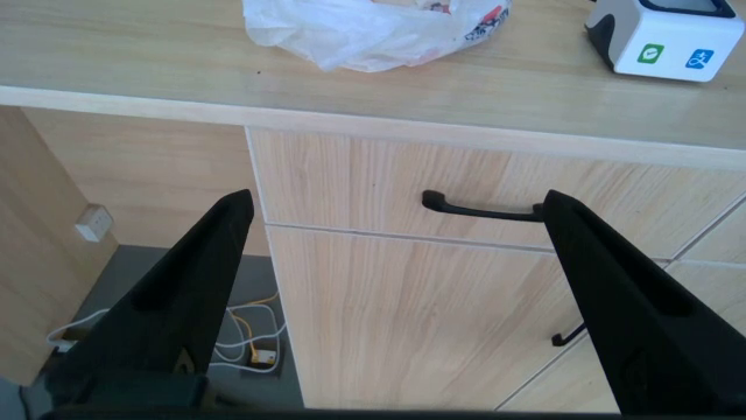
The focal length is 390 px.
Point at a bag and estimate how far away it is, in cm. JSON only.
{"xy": [364, 35], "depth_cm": 29.0}
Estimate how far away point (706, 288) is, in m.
0.407
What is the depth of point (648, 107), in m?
0.311
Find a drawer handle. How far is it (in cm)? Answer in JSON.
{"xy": [434, 198], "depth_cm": 35.2}
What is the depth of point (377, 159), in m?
0.333
